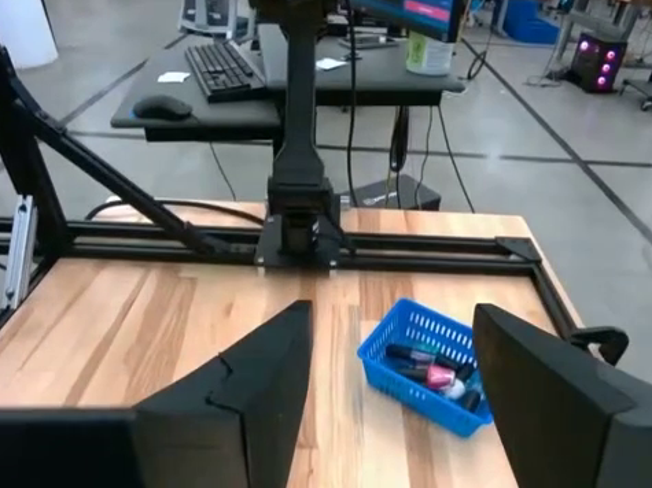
[INFO] closer to camera (pixel x=472, y=136 vs pixel x=588, y=70): pixel x=472, y=136
[INFO] depth order pixel x=54, y=317 vs pixel x=305, y=347 - farther: pixel x=54, y=317
[INFO] camera-to-pixel x=610, y=67 distance: 4.05m
[INFO] nearer of pixel x=573, y=222 and pixel x=220, y=329: pixel x=220, y=329
[INFO] real distance pixel x=573, y=222 to pixel x=54, y=317: 2.51m
